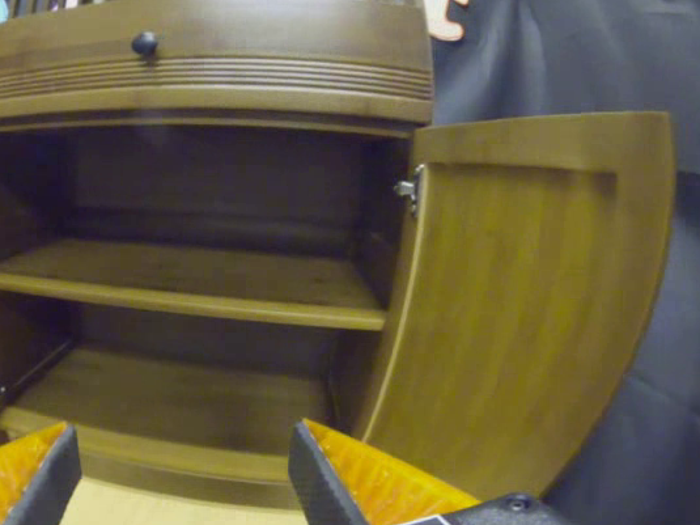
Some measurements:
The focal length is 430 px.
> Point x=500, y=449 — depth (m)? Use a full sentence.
From the viewpoint of this photo, point x=500, y=449 is 0.181 metres away.
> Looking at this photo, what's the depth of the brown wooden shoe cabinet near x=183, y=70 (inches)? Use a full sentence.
The brown wooden shoe cabinet near x=183, y=70 is at a depth of 11.3 inches.
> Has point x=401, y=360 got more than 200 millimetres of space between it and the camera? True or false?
true
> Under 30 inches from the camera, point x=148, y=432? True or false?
true
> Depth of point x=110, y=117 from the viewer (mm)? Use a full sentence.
Measured from the camera, point x=110, y=117 is 291 millimetres away.
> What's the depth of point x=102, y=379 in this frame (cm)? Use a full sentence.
The estimated depth of point x=102, y=379 from the camera is 51.4 centimetres.
